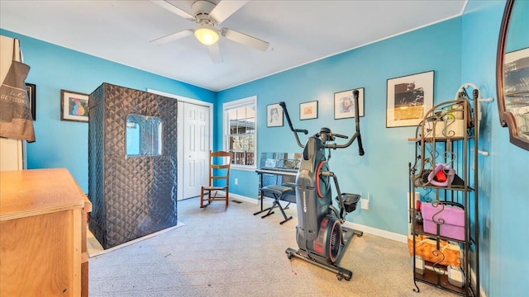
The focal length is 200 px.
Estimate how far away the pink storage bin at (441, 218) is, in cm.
154.3
